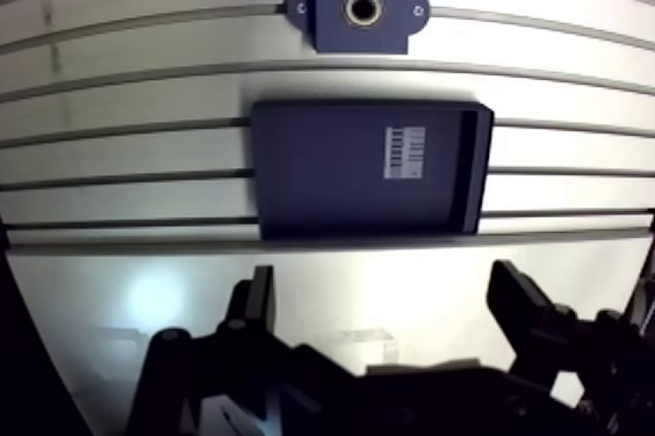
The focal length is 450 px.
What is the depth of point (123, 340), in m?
0.50
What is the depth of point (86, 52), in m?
0.35
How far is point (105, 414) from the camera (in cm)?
57.6
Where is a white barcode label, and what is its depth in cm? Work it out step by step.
Location: (404, 138)
Edges: (385, 151), (424, 153)
Apparent size = sqrt((424 - 385)**2 + (153 - 151)**2) = 39 px
Actual size ~ 3.6 cm
Depth = focal length * actual size / apparent size = 450 * 3.6 / 39 = 41.5 cm
